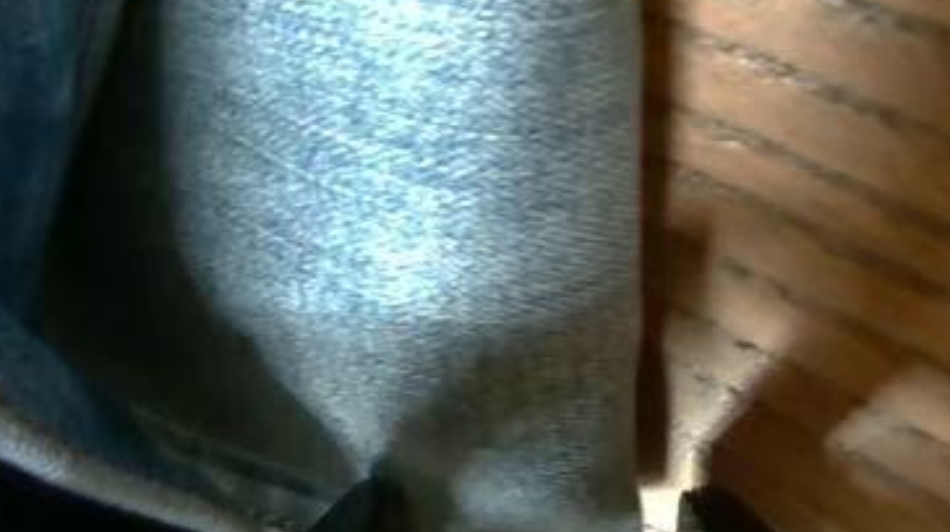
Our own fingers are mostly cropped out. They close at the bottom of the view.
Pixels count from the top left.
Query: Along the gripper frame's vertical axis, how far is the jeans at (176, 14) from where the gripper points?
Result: up: 5.4 cm
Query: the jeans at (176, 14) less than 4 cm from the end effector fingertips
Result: no
